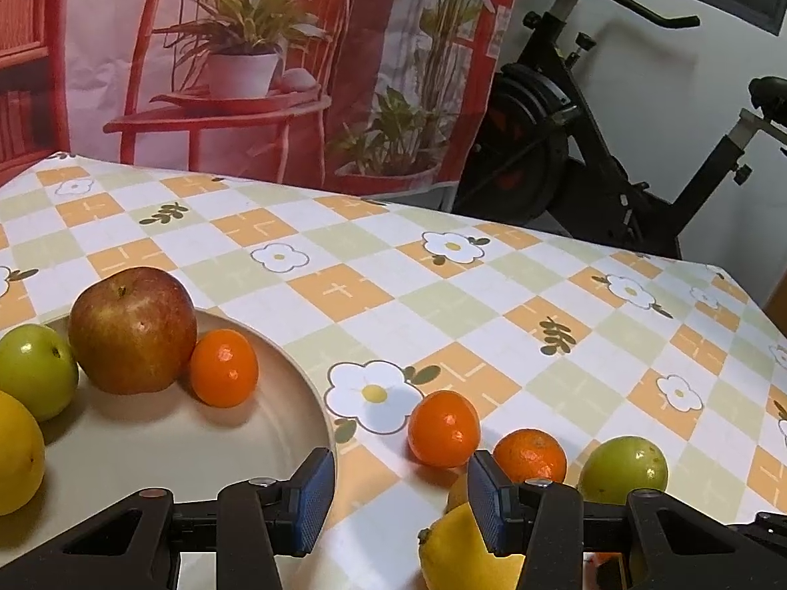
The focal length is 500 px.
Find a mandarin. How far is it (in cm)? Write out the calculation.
Location: (224, 367)
Edges: (212, 407), (236, 331)
Size in the image = √((236 − 212)² + (407 − 331)²) = 80 px
True size ≈ 3.9 cm
Distance from the camera = focal length × true size / size in the image = 500 × 3.9 / 80 = 24.4 cm
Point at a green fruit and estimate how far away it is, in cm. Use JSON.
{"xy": [624, 469], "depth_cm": 21.8}
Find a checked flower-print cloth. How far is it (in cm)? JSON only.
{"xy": [476, 306], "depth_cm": 37.2}
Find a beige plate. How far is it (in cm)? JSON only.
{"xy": [289, 373], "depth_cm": 24.4}
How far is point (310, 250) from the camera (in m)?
0.387
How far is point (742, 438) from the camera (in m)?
0.309
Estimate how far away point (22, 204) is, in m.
0.363
